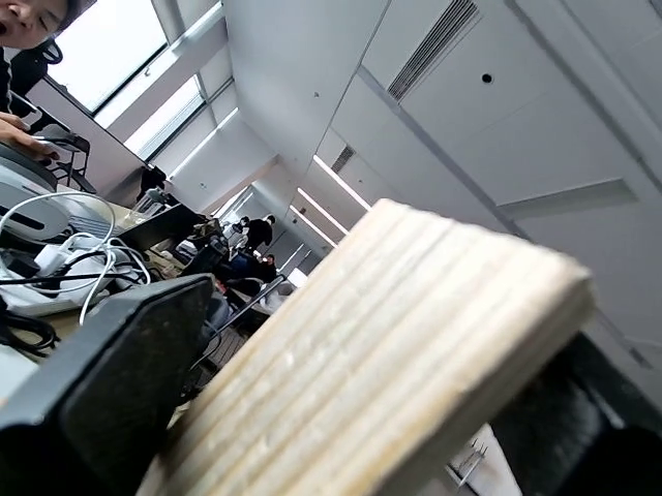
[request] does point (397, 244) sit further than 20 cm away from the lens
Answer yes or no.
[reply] no
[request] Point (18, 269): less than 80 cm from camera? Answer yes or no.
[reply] yes
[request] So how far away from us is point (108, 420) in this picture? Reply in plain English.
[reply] Roughly 4.9 cm.
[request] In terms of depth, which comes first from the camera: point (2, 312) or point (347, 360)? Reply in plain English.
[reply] Point (347, 360) is in front.
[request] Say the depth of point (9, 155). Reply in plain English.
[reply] 43.5 cm.
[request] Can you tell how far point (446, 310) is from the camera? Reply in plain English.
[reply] I'd estimate 5.9 cm.
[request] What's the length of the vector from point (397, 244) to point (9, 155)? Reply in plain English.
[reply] 61.1 cm or so.
